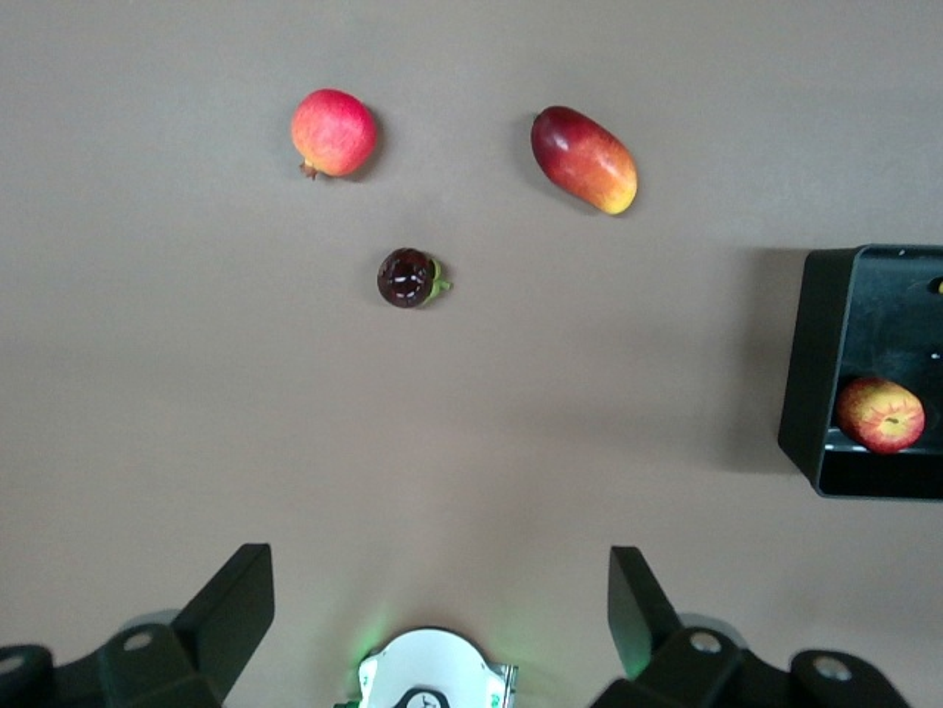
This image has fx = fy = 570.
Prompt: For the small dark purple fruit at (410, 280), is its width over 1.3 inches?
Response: Yes

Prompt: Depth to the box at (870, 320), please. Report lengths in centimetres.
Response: 60.6 centimetres

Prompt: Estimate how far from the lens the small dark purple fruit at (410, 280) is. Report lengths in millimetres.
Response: 577 millimetres

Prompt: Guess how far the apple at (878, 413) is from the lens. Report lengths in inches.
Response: 22.0 inches

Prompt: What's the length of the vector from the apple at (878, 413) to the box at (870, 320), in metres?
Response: 0.109 metres

